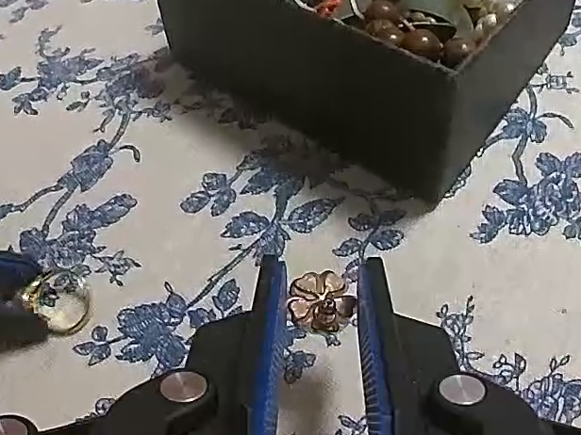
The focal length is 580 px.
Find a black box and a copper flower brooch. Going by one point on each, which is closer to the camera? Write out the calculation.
Black box: pixel (344, 83), depth ~ 17.2 cm
Copper flower brooch: pixel (319, 299), depth ~ 12.4 cm
Compare the depths: 12.4 < 17.2
Closer to the camera: copper flower brooch
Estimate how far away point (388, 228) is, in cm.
18.0
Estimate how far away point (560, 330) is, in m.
0.150
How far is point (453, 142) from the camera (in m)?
0.166
